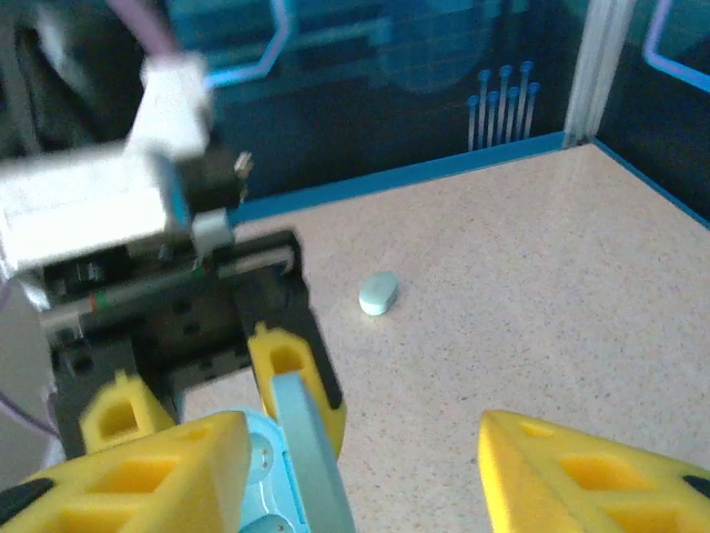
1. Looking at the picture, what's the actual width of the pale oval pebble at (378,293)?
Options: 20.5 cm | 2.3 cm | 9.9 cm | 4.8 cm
4.8 cm
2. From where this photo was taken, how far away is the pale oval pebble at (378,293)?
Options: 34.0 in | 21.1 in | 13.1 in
21.1 in
